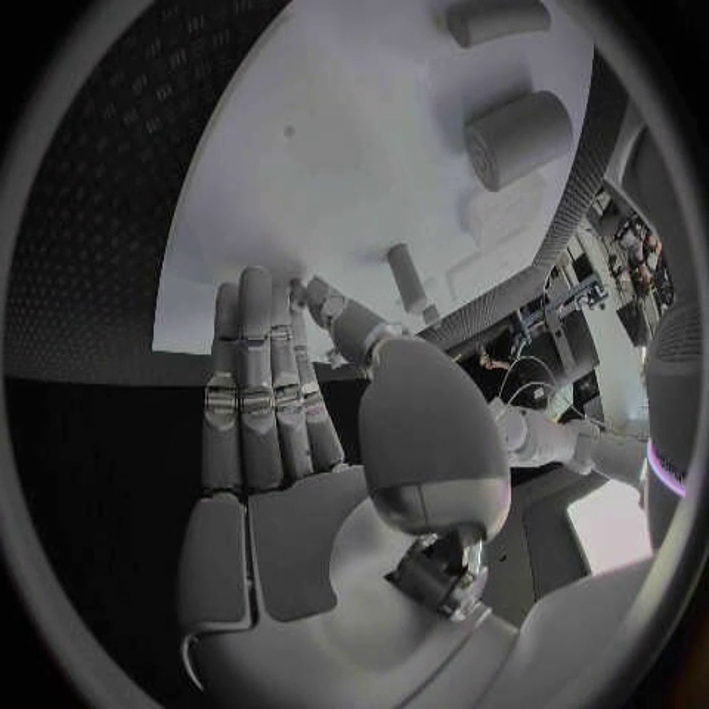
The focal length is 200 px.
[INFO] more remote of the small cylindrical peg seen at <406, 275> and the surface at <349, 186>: The small cylindrical peg seen at <406, 275>
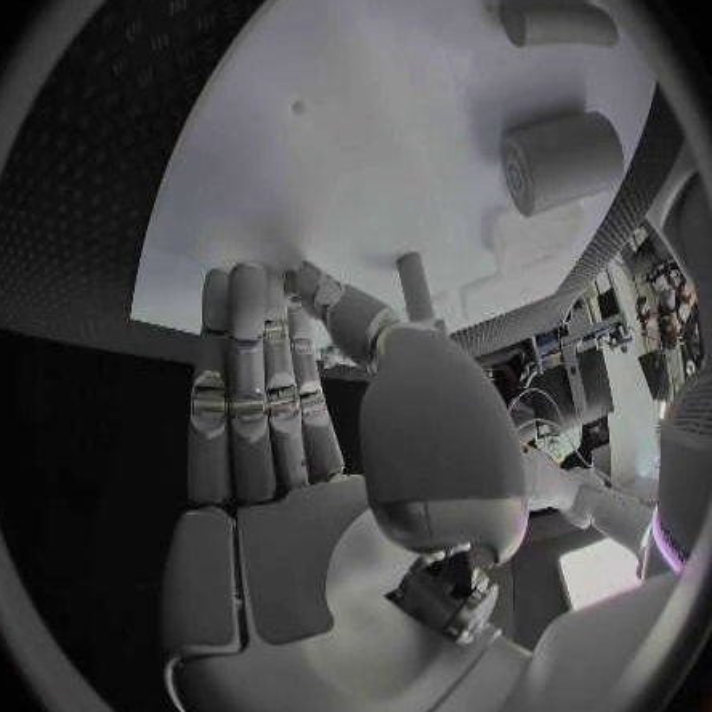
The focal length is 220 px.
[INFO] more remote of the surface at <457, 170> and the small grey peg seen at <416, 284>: The small grey peg seen at <416, 284>
